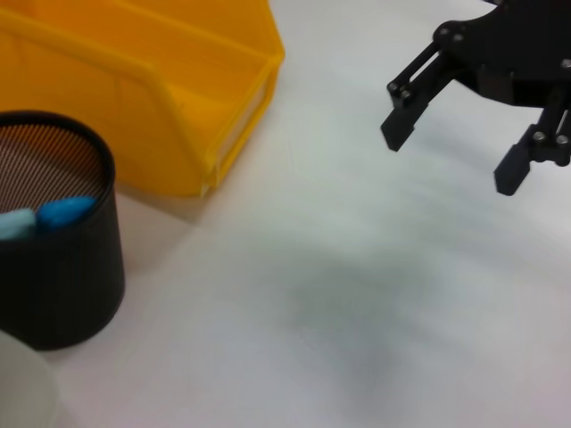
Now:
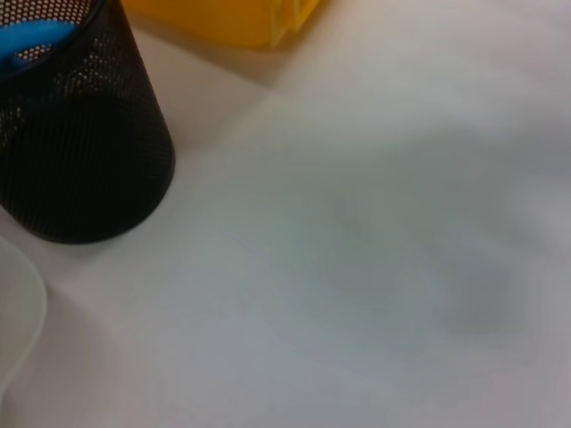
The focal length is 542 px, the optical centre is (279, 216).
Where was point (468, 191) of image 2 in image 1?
[341, 296]
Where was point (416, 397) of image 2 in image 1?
out of view
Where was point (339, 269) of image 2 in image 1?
[257, 358]
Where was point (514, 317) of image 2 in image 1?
[378, 384]
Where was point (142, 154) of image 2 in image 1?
[110, 279]
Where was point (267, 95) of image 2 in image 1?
[193, 230]
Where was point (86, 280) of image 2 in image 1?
[57, 381]
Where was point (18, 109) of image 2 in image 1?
[47, 254]
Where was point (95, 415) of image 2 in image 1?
out of view
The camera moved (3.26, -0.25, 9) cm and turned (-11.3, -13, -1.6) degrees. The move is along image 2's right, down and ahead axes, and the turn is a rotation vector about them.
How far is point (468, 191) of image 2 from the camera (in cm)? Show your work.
Same point in image 1: (341, 296)
Lens distortion: small
Corrected for the turn = (341, 296) rotated by (11.3, 13, 1.6) degrees = (469, 193)
Shift in y = 193 − 191 = 2 px, too small to triangulate
Depth ≈ 24.7 cm
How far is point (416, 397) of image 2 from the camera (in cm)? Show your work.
Same point in image 1: out of view, so can't triangulate
Depth ≈ 20.8 cm
